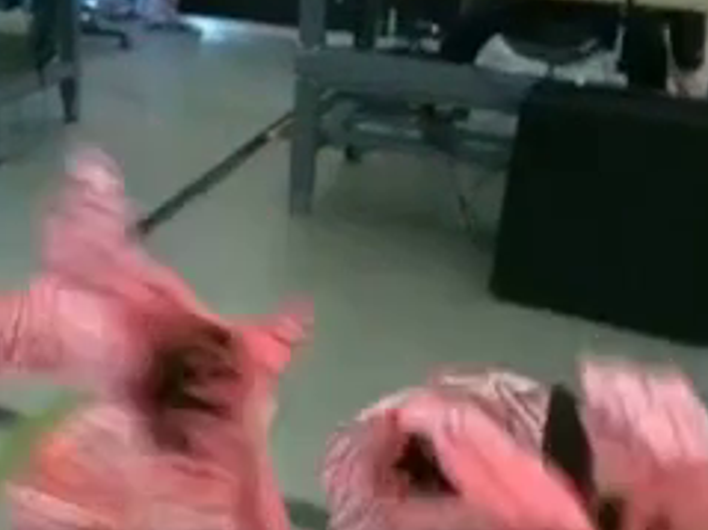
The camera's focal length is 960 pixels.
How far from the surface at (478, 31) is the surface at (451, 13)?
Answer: About 0.3 feet.
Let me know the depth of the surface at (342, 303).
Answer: Depth: 8.6 feet.
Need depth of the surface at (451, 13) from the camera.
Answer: 9.6 feet.
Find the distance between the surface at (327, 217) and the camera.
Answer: 10.3 feet or so.
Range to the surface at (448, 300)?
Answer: About 8.9 feet from the camera.
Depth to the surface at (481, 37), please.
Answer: Depth: 9.5 feet.
